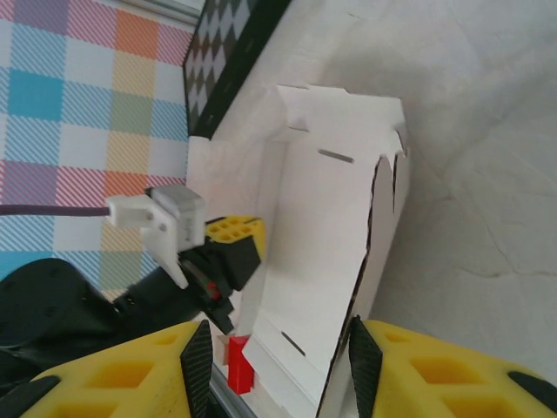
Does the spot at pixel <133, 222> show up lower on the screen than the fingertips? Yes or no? No
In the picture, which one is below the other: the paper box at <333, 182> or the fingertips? The fingertips
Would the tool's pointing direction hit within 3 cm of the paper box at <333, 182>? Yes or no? No
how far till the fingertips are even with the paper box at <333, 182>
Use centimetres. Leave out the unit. 21.5
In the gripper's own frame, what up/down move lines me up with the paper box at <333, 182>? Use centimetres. down 3.9
